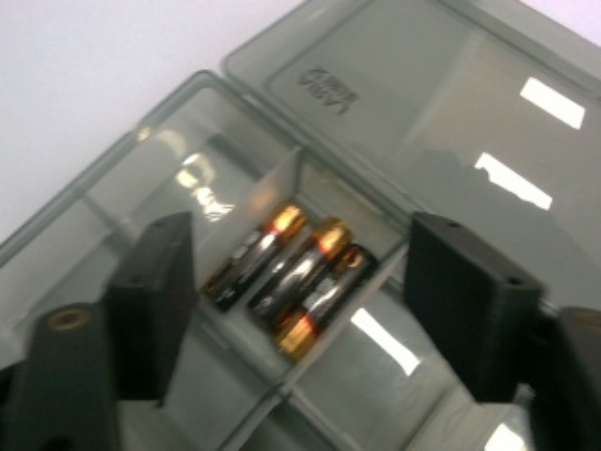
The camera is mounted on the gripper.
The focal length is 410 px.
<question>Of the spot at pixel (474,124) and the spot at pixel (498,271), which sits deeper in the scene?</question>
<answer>the spot at pixel (474,124)</answer>
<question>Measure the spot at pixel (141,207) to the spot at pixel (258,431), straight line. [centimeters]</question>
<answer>10.2 centimetres</answer>
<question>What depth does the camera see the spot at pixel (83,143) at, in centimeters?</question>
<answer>18.1 centimetres</answer>
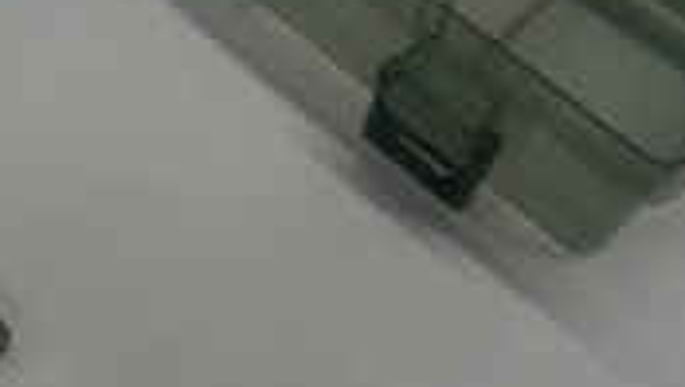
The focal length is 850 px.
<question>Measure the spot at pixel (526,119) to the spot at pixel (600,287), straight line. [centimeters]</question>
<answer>4.6 centimetres</answer>
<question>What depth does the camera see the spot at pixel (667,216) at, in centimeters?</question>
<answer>18.9 centimetres</answer>
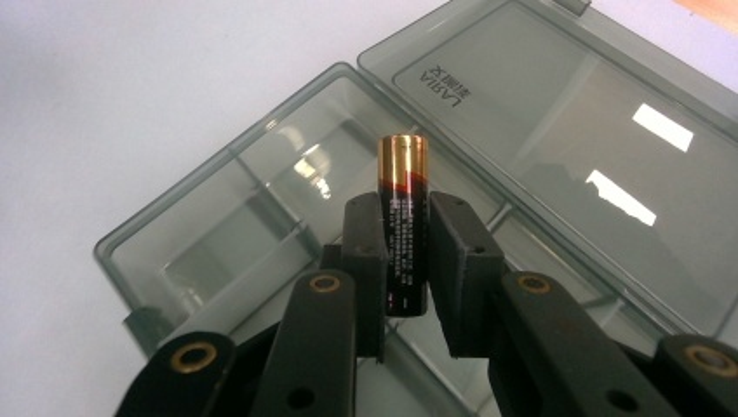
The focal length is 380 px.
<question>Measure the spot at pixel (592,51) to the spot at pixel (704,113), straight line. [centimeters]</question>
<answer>6.5 centimetres</answer>
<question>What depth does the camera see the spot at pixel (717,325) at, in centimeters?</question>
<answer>16.1 centimetres</answer>
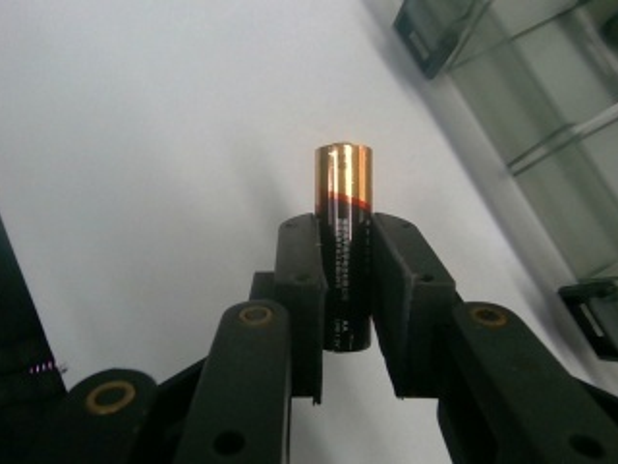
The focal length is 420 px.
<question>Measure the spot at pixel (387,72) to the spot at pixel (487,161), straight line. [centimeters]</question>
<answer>5.3 centimetres</answer>
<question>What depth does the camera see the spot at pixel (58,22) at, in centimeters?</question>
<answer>17.5 centimetres</answer>
